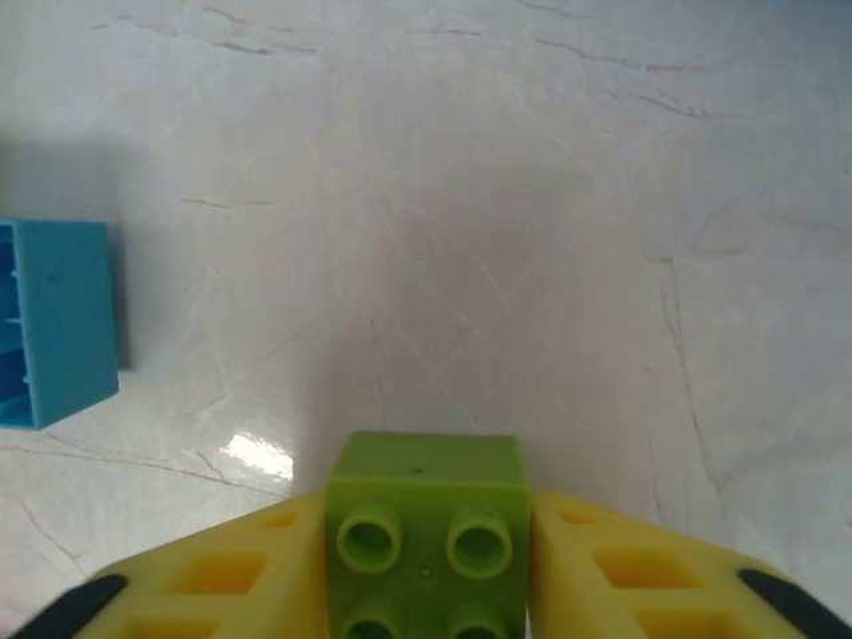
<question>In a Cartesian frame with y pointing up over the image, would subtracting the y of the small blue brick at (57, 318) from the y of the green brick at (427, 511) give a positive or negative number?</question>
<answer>Negative</answer>
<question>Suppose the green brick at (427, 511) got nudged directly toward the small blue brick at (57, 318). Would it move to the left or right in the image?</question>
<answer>Left</answer>
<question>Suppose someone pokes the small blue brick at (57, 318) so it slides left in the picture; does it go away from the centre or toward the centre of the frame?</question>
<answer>Away from the centre</answer>
